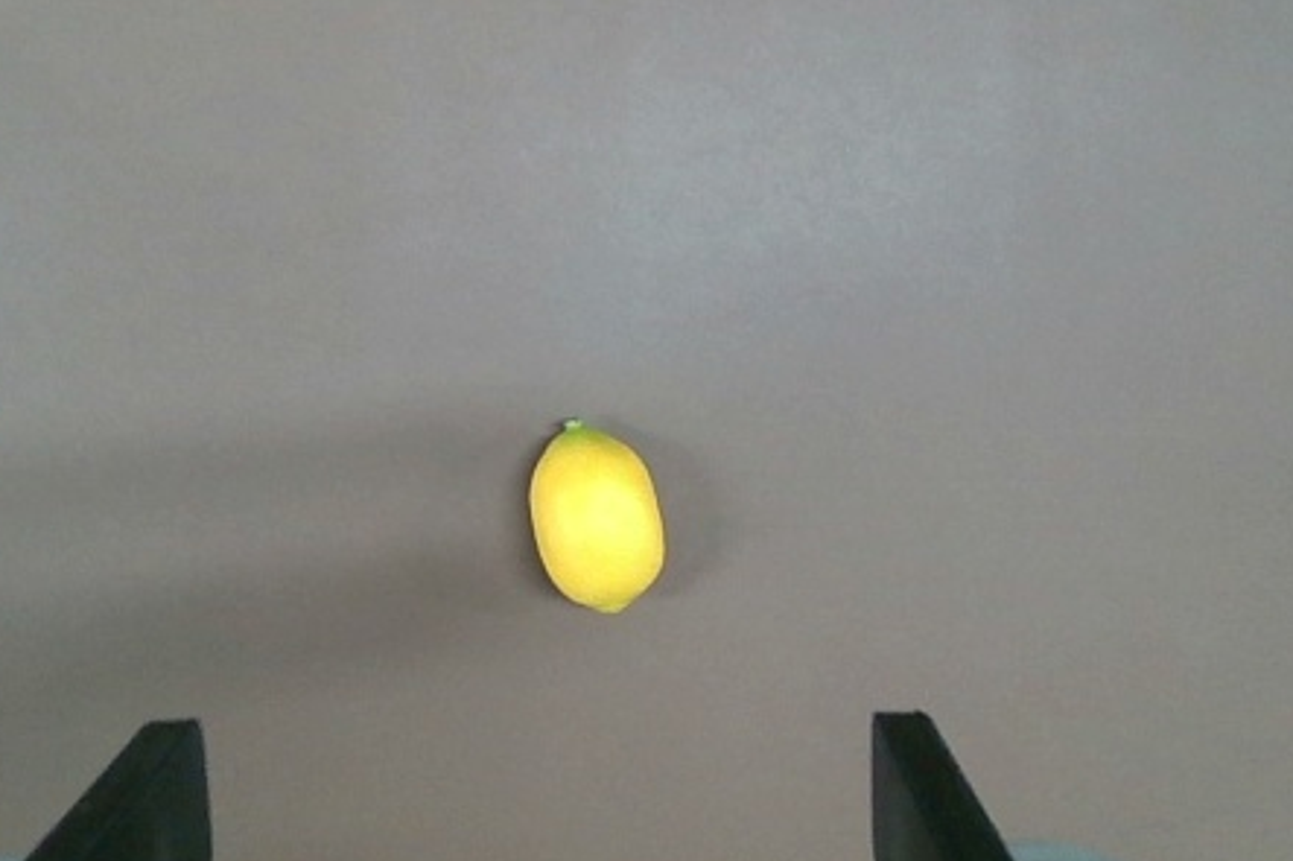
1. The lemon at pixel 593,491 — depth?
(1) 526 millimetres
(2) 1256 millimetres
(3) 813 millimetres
(1) 526 millimetres
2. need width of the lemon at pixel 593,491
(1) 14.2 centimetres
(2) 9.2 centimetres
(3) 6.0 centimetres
(3) 6.0 centimetres
